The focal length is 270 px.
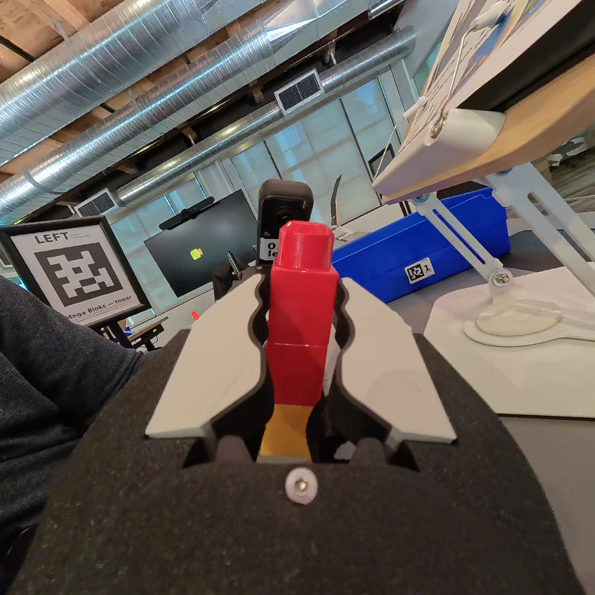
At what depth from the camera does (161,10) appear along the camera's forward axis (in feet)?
6.978

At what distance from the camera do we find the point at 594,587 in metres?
0.093

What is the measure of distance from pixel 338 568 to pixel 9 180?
15.777ft

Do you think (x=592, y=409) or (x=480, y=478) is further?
(x=592, y=409)

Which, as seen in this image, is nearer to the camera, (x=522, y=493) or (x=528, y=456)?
(x=522, y=493)

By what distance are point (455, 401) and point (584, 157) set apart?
6.459m

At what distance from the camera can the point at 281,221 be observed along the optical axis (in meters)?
0.230

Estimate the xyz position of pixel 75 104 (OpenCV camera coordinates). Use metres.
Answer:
(-2.037, -1.766, 2.494)

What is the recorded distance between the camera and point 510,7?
147 mm

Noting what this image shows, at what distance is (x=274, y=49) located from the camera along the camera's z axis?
2.869 meters

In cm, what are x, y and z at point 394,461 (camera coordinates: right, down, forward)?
(2.4, 4.0, 6.4)

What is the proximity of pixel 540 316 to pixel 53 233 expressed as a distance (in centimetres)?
101.3

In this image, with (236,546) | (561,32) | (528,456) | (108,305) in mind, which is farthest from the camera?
(108,305)

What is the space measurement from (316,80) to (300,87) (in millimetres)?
245

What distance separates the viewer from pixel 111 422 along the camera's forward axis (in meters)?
0.063

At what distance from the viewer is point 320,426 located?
0.439ft

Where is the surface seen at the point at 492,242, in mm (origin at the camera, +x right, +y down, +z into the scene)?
(299, -83, 406)

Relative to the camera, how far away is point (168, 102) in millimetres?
2962

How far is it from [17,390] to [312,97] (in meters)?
4.919

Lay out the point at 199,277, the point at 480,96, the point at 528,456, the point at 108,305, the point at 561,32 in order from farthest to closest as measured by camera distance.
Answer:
1. the point at 199,277
2. the point at 108,305
3. the point at 528,456
4. the point at 480,96
5. the point at 561,32

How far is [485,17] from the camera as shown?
0.481 ft

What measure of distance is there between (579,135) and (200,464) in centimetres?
654.6

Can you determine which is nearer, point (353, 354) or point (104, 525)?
point (104, 525)
